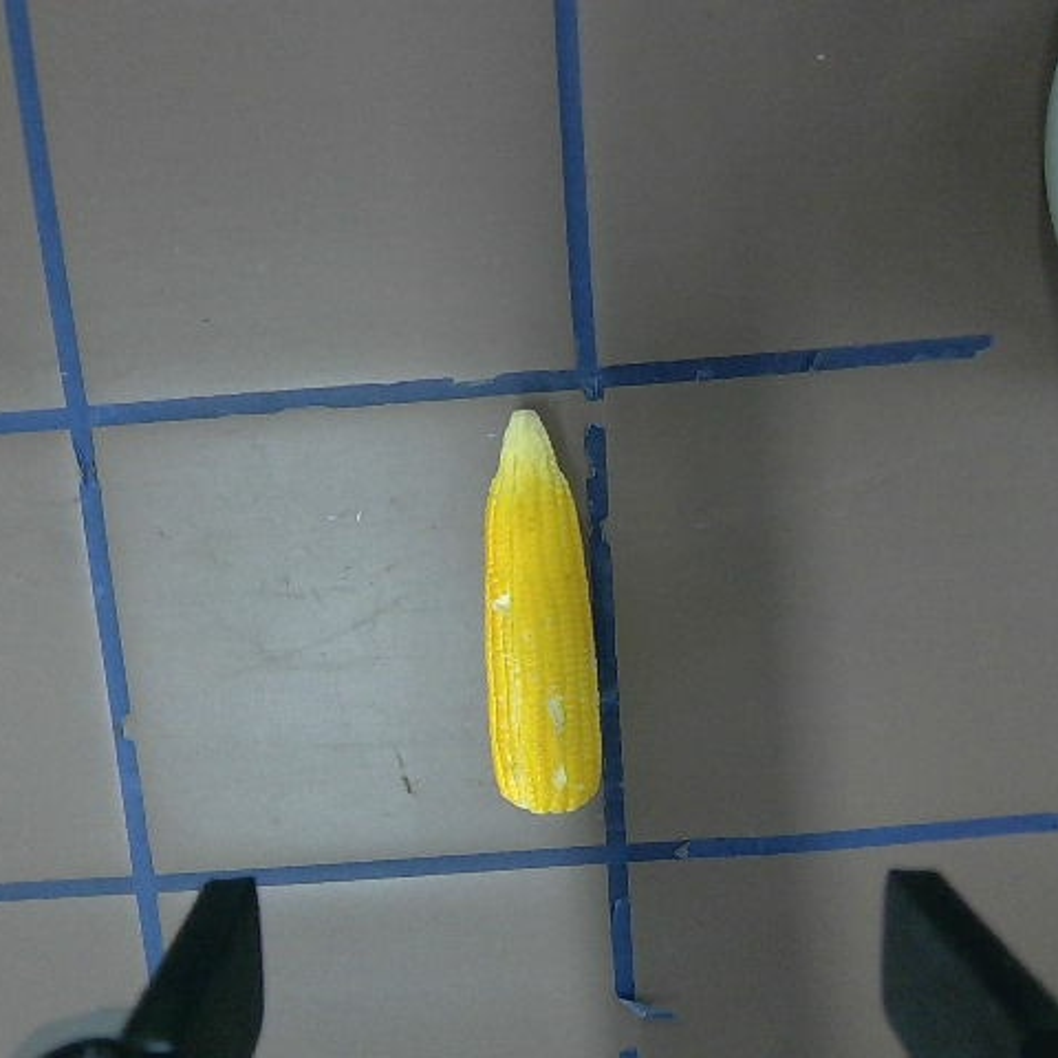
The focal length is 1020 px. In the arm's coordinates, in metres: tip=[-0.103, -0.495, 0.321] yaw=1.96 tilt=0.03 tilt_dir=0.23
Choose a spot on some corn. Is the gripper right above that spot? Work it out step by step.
Corn: at (545, 699)
Where the gripper would land: (520, 573)
Offset right in the image ≈ 0.010 m
Offset up in the image ≈ -0.057 m
Image right, in the arm's axes = (cos(yaw), sin(yaw)) = (cos(1.96), sin(1.96)) = (-0.379, 0.925)
Image up, in the arm's axes = (-sin(yaw), cos(yaw)) = (-0.925, -0.379)
Move = offset right × image right + offset up × image up = 0.010 × (-0.379, 0.925) + (-0.057) × (-0.925, -0.379) = (0.049, 0.031) m
Goal = tip + move = (-0.103, -0.495) + (0.049, 0.031) = (-0.054, -0.464) m
Distance to move = √(0.049² + 0.031²) = 0.058 m
Lined up (within 0.02 m)? 0.058 ≥ 0.02, so no
